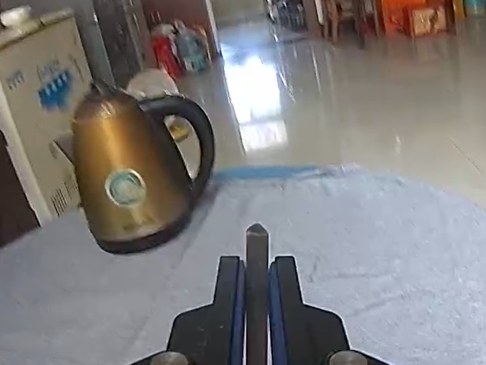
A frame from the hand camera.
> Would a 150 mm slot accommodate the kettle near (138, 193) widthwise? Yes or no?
No
